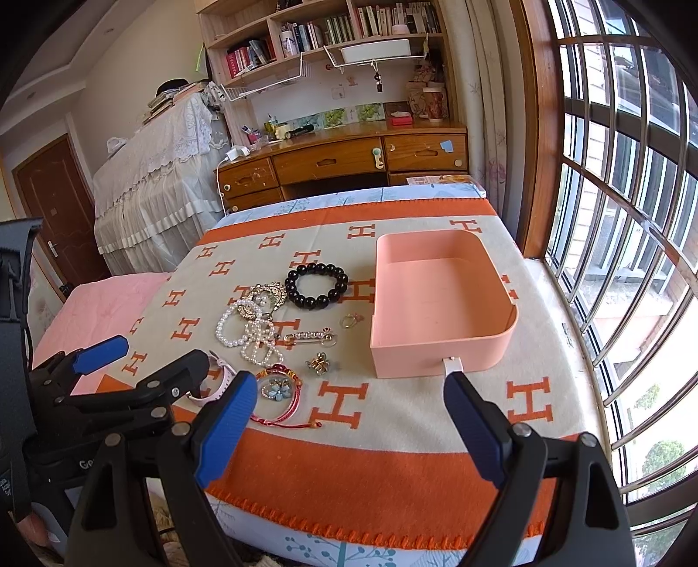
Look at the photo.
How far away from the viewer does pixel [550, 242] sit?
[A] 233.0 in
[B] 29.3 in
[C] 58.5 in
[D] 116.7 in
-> B
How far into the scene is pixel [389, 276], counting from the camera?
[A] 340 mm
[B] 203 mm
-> A
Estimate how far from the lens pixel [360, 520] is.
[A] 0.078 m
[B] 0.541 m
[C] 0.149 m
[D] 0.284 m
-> C
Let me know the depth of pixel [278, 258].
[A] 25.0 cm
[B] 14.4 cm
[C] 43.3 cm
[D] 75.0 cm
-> C
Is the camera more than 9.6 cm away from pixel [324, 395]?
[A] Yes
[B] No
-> A
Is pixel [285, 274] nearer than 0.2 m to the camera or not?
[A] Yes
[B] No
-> B
